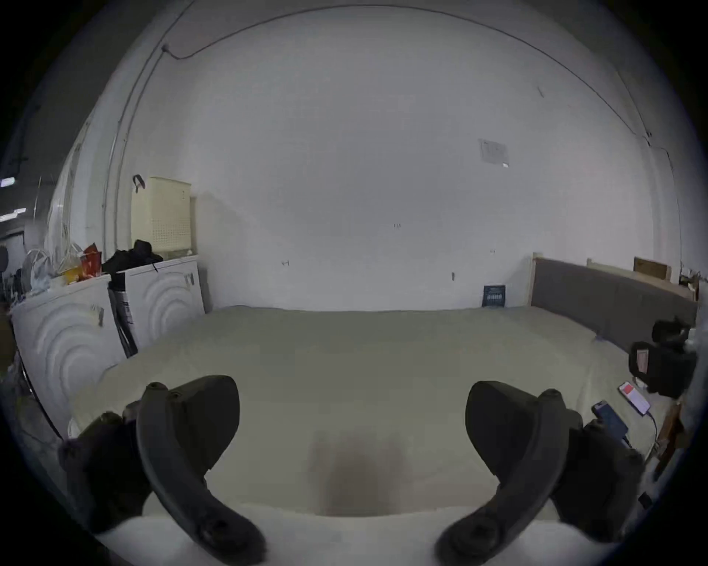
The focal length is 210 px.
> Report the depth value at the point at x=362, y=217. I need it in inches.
43
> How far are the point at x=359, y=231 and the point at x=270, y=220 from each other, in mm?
528
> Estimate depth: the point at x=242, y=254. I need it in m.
1.18
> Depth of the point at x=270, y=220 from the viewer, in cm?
113
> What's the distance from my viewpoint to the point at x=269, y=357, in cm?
64
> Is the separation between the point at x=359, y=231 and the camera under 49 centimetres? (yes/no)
no
